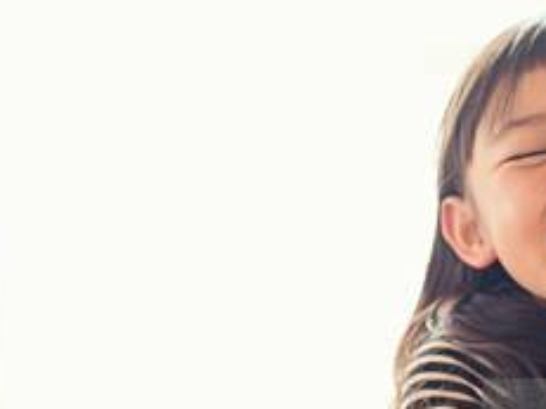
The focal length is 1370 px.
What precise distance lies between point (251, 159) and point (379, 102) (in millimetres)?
723

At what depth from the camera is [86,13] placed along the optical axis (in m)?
2.27

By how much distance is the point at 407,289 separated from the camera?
3.39ft

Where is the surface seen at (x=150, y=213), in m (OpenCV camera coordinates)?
(-0.20, 0.02, 2.26)

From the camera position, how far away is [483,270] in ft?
2.95

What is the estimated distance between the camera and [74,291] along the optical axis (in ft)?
7.41

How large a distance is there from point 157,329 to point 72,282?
0.17m

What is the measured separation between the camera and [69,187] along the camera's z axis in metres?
2.29

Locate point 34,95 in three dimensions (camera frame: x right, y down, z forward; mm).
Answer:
(-393, -178, 2312)

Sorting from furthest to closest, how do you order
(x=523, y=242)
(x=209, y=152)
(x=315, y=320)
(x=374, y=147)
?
(x=209, y=152) > (x=315, y=320) > (x=374, y=147) > (x=523, y=242)

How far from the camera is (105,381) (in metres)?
2.23

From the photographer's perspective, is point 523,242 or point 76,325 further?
point 76,325

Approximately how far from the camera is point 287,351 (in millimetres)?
2082

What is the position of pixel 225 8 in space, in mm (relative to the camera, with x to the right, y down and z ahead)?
(-70, -296, 2106)

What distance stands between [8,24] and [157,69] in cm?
29

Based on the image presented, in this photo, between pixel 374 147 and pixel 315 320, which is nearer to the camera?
pixel 374 147

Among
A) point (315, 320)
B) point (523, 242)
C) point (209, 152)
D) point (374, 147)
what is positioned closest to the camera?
point (523, 242)

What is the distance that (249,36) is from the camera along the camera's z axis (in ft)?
6.72

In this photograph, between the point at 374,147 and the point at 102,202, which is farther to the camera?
the point at 102,202

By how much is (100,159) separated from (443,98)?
139cm

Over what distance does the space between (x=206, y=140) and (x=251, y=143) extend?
105 millimetres

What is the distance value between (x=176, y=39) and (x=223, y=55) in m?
0.11

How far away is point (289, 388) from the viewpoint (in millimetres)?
2086
